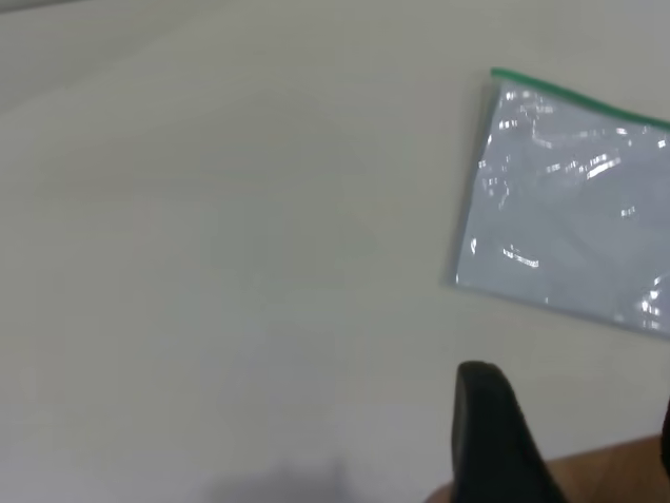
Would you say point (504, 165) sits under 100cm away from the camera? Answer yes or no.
yes
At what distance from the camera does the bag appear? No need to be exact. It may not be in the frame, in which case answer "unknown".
roughly 66cm
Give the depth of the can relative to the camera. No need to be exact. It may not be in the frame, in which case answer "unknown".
unknown
